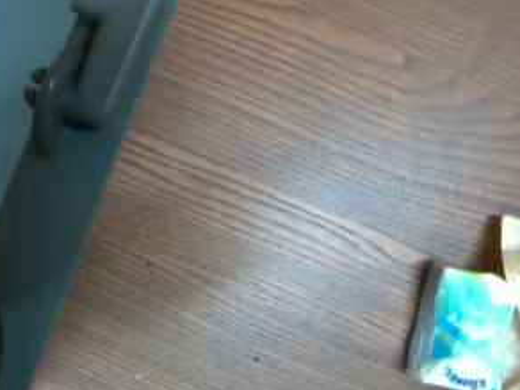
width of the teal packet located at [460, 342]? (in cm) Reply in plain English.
The width of the teal packet located at [460, 342] is 5.6 centimetres.

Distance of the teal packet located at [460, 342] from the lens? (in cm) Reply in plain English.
In this image, the depth of the teal packet located at [460, 342] is roughly 35.0 centimetres.

